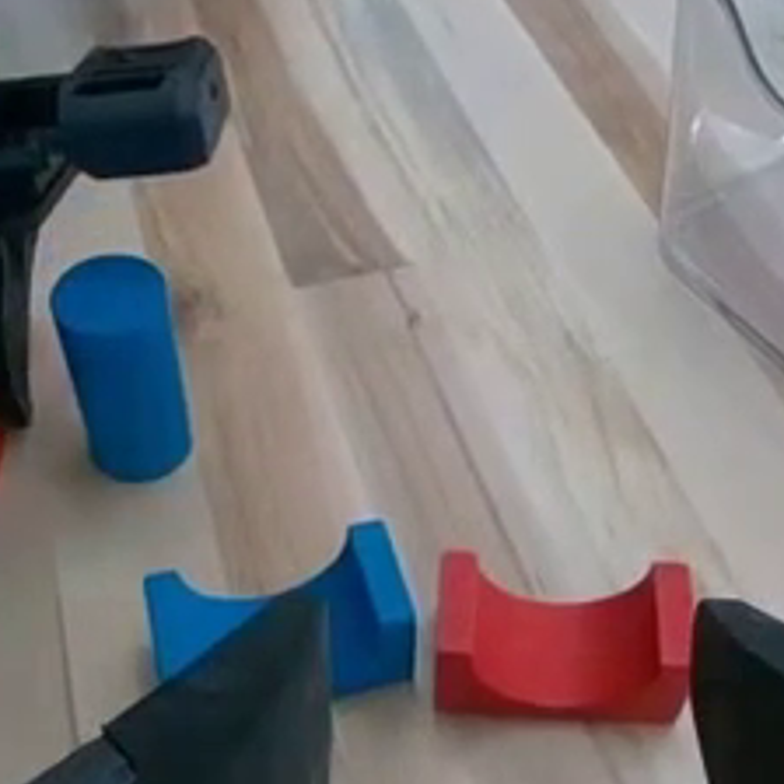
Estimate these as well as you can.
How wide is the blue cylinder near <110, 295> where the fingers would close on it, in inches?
About 1.1 inches.

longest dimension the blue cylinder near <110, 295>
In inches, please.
It's about 2.5 inches long.

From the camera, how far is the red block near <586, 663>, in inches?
It's about 11.0 inches away.

